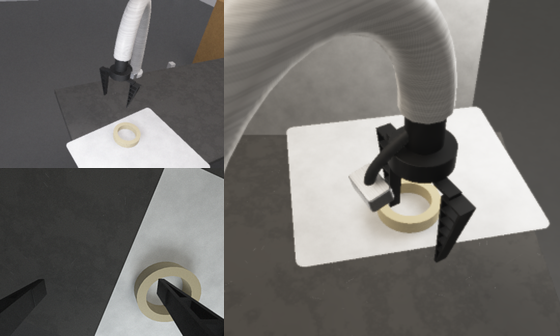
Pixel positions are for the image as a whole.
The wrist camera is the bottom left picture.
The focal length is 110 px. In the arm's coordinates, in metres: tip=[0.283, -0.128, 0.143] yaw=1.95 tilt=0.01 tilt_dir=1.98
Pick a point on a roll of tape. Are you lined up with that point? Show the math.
Roll of tape: at (160, 273)
Spot straight below the gripper: (105, 257)
Gap right in the picture ≈ 0.086 m
Gap up in the picture ≈ -0.018 m
Picture right, in the arm's axes = (cos(yaw), sin(yaw)) = (cos(1.95), sin(1.95)) = (-0.370, 0.929)
Picture up, in the arm's axes = (-sin(yaw), cos(yaw)) = (-0.929, -0.370)
Move = gap right × picture right + gap up × picture up = 0.086 × (-0.370, 0.929) + (-0.018) × (-0.929, -0.370) = (-0.015, 0.087) m
New position = tip + move = (0.283, -0.128) + (-0.015, 0.087) = (0.268, -0.041) m
Length of the move = √((-0.015)² + 0.087²) = 0.088 m
Lined up (within 0.02 m)? 0.088 ≥ 0.02, so no
